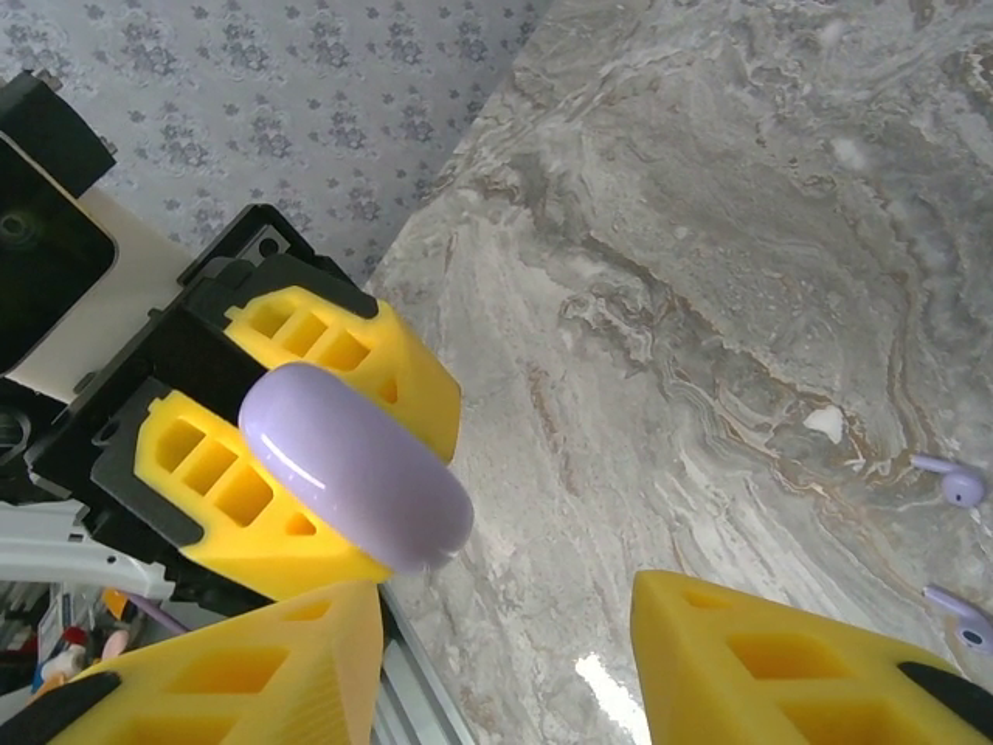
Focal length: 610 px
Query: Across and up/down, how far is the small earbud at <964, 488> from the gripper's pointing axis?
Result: Right 21.1 cm, then down 9.1 cm
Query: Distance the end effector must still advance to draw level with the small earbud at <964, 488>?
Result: Approximately 15.4 cm
